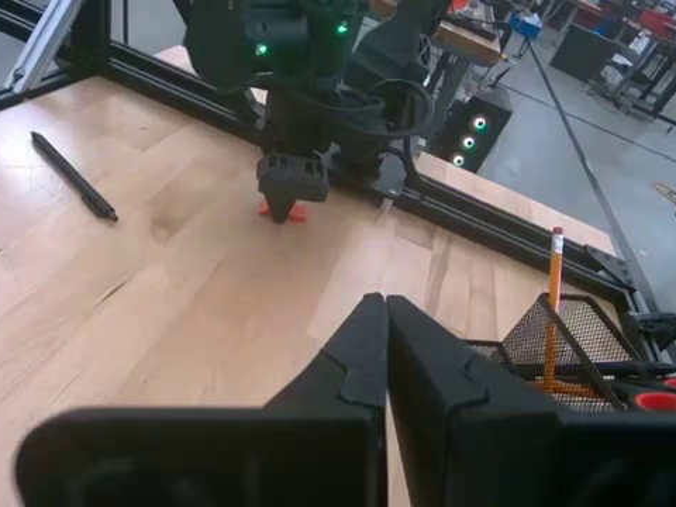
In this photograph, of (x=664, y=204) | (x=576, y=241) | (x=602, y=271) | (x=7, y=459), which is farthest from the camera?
(x=664, y=204)

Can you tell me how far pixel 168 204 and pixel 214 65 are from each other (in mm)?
158

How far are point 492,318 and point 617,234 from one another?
2905 millimetres

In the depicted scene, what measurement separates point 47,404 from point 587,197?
11.619ft

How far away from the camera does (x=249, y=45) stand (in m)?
0.30

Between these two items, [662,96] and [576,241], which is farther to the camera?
[662,96]

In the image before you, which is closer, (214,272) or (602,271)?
(214,272)

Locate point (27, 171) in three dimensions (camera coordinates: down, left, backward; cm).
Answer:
(-7.4, 27.8, -40.8)

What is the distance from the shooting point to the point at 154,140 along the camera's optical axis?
0.51 meters

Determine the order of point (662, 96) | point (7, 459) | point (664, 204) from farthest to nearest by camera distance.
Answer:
point (662, 96), point (664, 204), point (7, 459)

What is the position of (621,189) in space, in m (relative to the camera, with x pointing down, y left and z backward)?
(-0.493, -2.187, -3.510)

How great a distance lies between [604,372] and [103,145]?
1.626 ft

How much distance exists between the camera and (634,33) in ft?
15.43

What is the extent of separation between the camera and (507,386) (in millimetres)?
65

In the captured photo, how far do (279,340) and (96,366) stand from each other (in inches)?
5.01

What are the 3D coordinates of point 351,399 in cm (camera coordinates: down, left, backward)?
(1.9, -0.2, -6.1)

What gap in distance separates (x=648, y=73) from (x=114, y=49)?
5.82 metres

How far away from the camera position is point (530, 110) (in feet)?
14.05

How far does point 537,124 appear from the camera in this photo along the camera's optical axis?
13.325 ft

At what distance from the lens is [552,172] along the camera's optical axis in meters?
3.33

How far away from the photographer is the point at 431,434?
69 millimetres

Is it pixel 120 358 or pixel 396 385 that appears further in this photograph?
pixel 120 358

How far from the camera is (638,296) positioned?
1.819 feet
